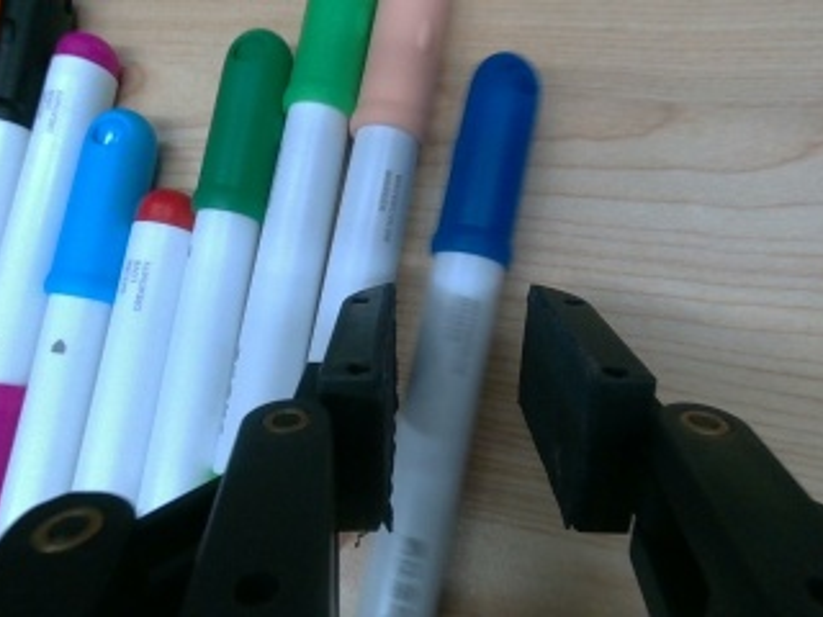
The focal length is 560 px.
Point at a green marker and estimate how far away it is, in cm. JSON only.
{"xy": [248, 114], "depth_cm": 12.5}
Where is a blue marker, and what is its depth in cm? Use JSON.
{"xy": [471, 240], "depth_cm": 11.1}
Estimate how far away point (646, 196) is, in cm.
12.2
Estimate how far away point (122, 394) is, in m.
0.12
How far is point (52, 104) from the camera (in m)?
0.14
